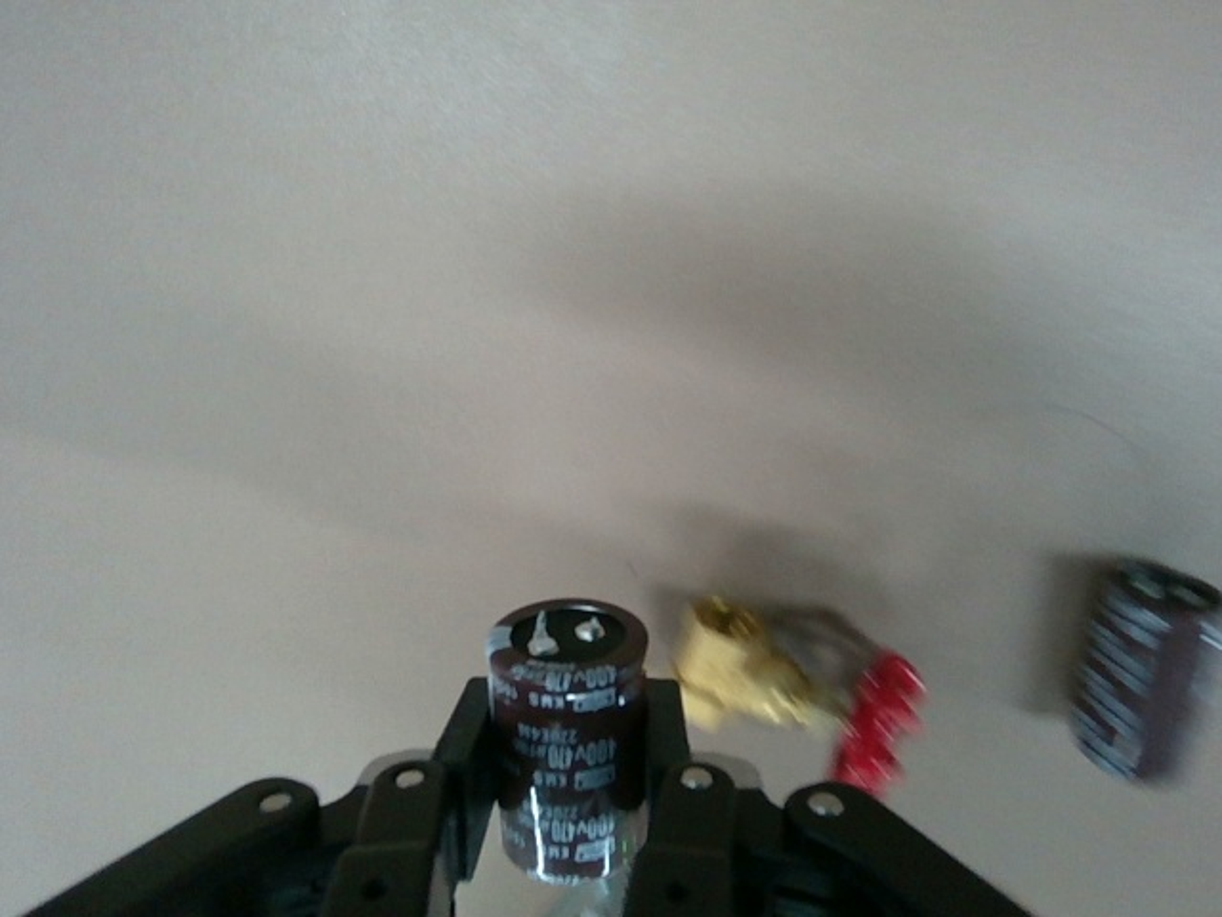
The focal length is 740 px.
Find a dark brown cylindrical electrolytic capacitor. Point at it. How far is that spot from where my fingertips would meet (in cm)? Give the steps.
Where the fingertips would meet: pixel (570, 746), depth ~ 16.4 cm
Dark brown cylindrical electrolytic capacitor: pixel (1152, 654), depth ~ 21.6 cm
Ahead = object depth - fingertip depth = 21.6 - 16.4 = 5.2 cm
Right of the fingertips ~ 16.8 cm
Down from the fingertips ~ -0.7 cm
Total distance = sqrt(ahead**2 + right**2 + down**2) = sqrt(5.2**2 + 16.8**2 + (-0.7)**2) = 17.6 cm
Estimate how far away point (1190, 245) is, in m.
0.198
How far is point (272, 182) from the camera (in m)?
0.216
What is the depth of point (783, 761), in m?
0.272
